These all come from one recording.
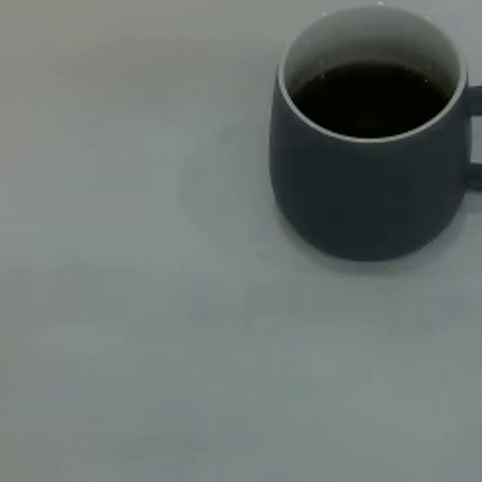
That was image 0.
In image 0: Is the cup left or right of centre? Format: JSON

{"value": "right"}

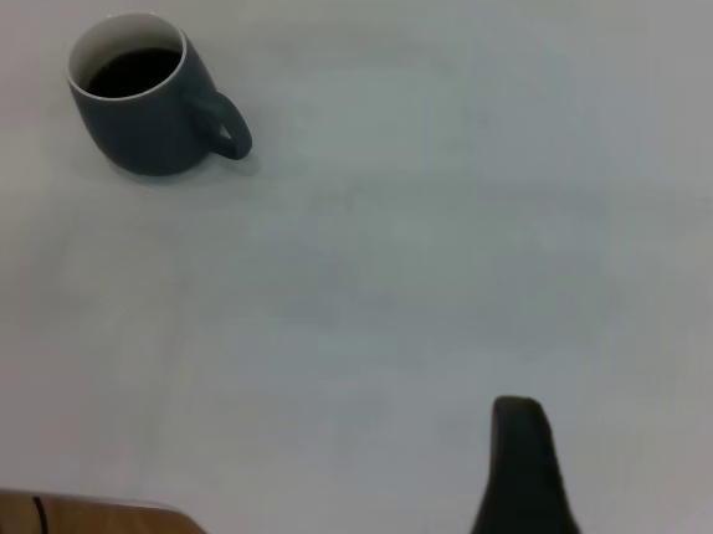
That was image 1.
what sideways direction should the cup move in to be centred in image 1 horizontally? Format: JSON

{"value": "right"}

